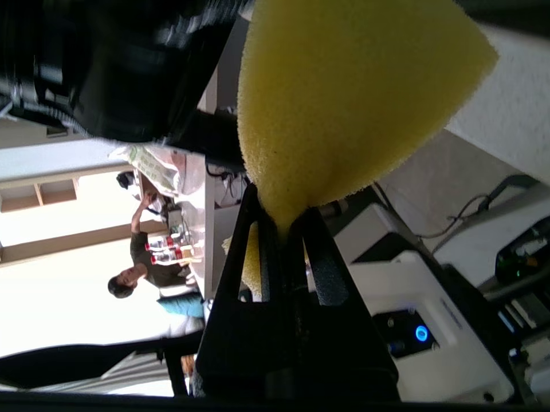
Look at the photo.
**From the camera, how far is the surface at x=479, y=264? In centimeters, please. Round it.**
Roughly 117 cm.

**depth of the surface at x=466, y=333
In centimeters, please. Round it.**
Somewhere near 47 cm.

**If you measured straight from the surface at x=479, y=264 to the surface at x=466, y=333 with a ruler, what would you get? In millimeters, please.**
Close to 796 mm.

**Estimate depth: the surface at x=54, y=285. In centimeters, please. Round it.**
The depth is 386 cm.

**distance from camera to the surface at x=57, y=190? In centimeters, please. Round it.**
Maybe 399 cm.

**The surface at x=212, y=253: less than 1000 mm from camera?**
no

